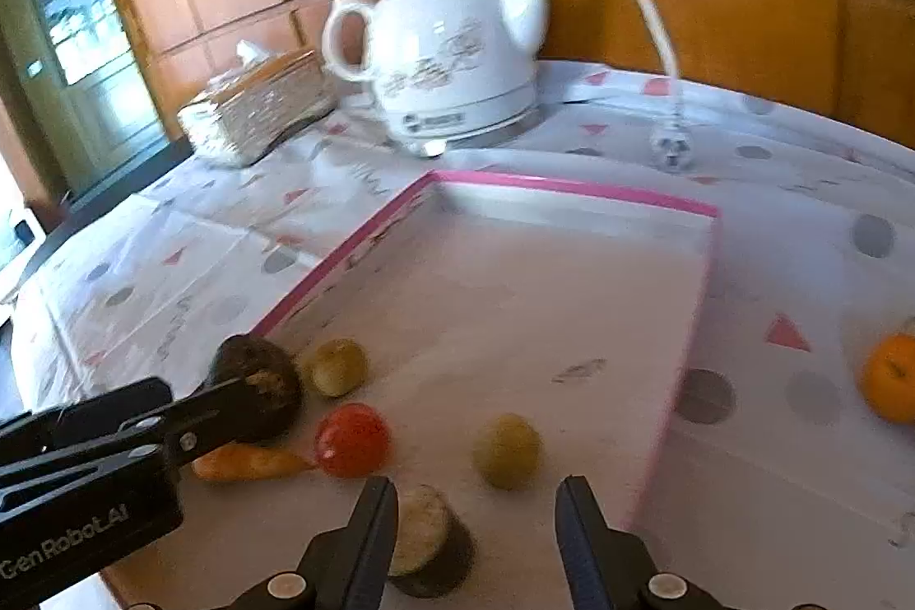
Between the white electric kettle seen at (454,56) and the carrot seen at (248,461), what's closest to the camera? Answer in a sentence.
Between the white electric kettle seen at (454,56) and the carrot seen at (248,461), the one closer to the camera is the carrot.
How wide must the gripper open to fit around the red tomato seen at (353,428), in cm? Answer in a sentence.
To grasp the red tomato seen at (353,428), the gripper must open about 3.0 centimetres.
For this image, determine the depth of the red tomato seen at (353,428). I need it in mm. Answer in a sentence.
The range from the camera to the red tomato seen at (353,428) is 186 millimetres.
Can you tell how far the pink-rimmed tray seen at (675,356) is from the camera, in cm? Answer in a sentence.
In this image, the depth of the pink-rimmed tray seen at (675,356) is roughly 21.0 centimetres.
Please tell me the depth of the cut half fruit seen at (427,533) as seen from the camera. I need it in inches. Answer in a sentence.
The cut half fruit seen at (427,533) sits 5.8 inches from the camera.
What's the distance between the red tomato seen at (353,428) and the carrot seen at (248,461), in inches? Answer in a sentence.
The distance of the red tomato seen at (353,428) from the carrot seen at (248,461) is about 2.0 inches.
